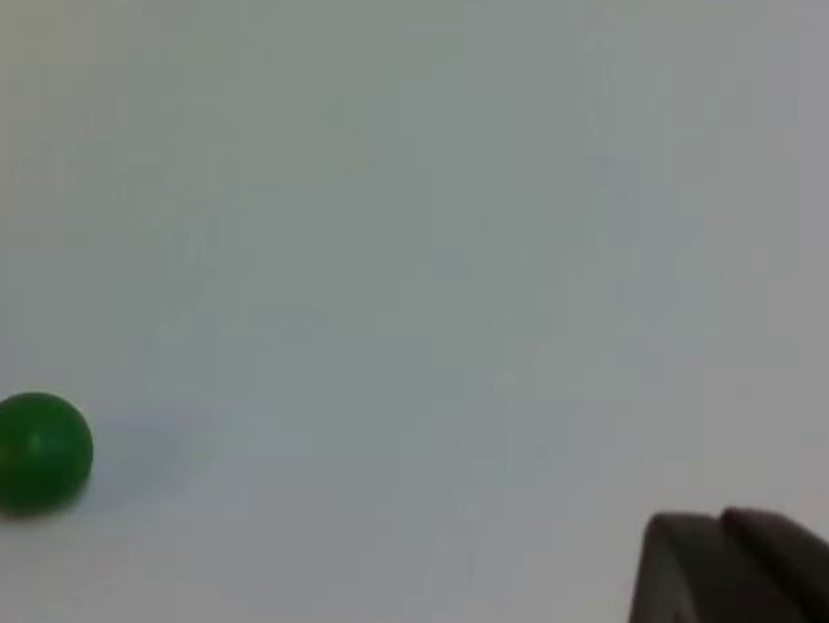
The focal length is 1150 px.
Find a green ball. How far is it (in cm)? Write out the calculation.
Pixel: (29, 451)
Opposite edges: (31, 394), (31, 513)
Size in the image = 513 - 394 = 119 px
Physical size ≈ 4.4 cm
Depth = focal length * physical size / size in the image = 1150 * 4.4 / 119 = 42.5 cm
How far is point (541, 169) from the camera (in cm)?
56.0
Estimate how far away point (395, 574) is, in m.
0.422
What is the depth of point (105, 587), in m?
0.421
